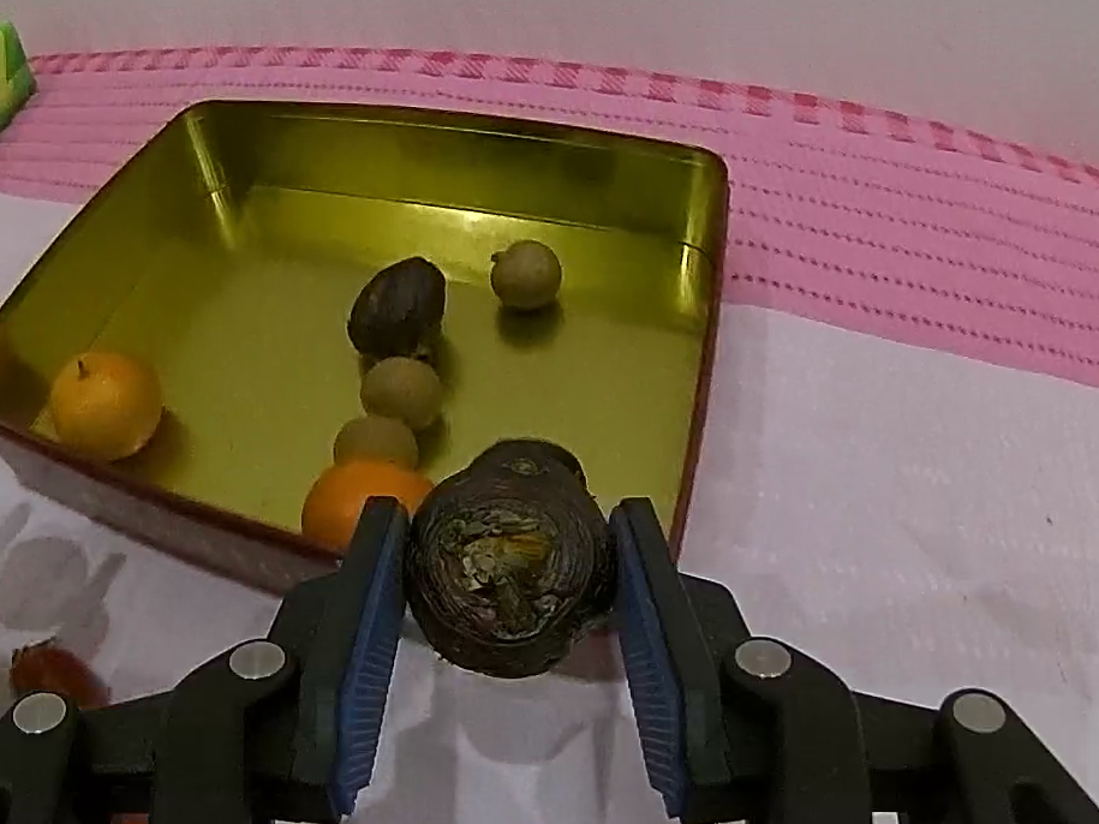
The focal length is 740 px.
### What width must the gripper clear to close on the dark brown fruit in millimetres? Leave out the unit.
33

